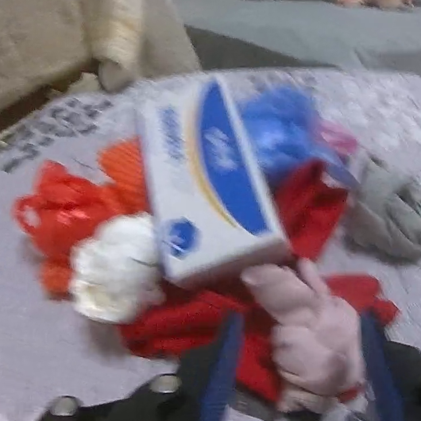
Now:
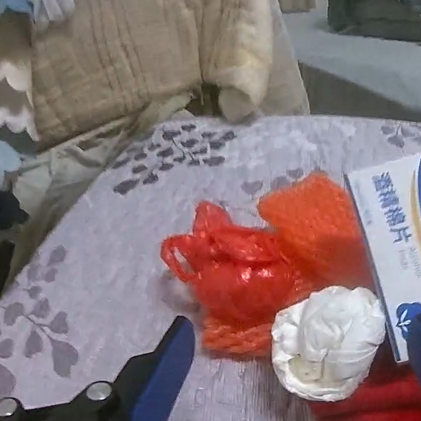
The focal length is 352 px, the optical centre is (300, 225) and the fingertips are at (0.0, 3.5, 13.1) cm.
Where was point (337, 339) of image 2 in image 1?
[111, 260]
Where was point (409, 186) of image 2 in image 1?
[188, 112]
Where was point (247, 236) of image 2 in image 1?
[69, 184]
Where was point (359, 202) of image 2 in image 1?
[143, 135]
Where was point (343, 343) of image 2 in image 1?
[115, 262]
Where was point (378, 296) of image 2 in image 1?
[154, 218]
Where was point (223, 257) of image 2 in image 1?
[50, 205]
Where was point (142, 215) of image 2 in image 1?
[21, 188]
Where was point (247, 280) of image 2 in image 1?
[65, 222]
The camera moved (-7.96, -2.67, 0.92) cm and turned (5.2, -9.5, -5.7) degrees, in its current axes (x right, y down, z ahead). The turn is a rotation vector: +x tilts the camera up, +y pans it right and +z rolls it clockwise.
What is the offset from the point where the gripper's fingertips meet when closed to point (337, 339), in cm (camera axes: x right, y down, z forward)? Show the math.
Match in image 1: (111, 260)
Lens distortion: too large to triangulate
Depth by eye ≈ 14.4 cm
Right of the camera ≈ 1.6 cm
Down from the camera ≈ 4.8 cm
From the fingertips = (right, down, depth) − fingertips = (1.6, 4.8, 14.4) − (0.0, 3.5, 13.1) = (1.6, 1.3, 1.3) cm
Between the fingers? maybe
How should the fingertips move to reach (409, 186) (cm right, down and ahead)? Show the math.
Match in image 1: (188, 112)
Lens distortion: large, but it has little effect on this depth
Corrected for the turn = (188, 112) rotated by (-5.2, 9.5, 5.7) degrees = (261, 143)
Disparity in x = 261 − 409 = -148 px
Pixels from centre = 261 − 300 = -39 px
Depth = (focal length × move right − pixels from centre × move ahead) ÷ disparity = (352 × (-7.96) − (-39) × 0.92) ÷ (-148) = (-2801.92 − (-35.88)) ÷ (-148) = -2766.04 ÷ (-148) = 18.7 cm
Right of the camera ≈ 6.0 cm
Down from the camera ≈ -2.2 cm
From the fingertips = (right, down, depth) − fingertips = (6.0, -2.2, 18.7) − (0.0, 3.5, 13.1) = (6.0, -5.7, 5.6) cm
Between the fingers? no
